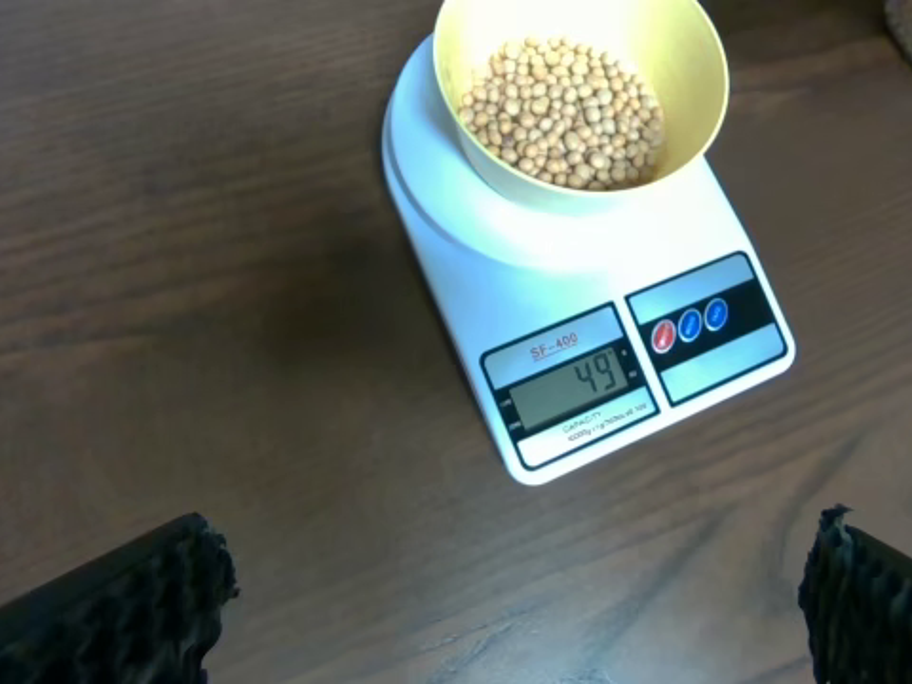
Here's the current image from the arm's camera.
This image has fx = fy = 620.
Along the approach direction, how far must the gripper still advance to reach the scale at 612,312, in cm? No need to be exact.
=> About 19 cm
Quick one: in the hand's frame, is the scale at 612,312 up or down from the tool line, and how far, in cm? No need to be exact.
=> 4 cm down
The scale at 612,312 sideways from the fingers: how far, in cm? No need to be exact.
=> 4 cm right
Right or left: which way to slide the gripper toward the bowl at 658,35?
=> Right
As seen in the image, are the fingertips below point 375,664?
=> No
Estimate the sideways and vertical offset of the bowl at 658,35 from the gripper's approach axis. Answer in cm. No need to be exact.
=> 6 cm right, then 7 cm up
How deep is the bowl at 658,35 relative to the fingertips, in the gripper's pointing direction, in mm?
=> About 235 mm
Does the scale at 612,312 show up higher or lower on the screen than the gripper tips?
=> Higher
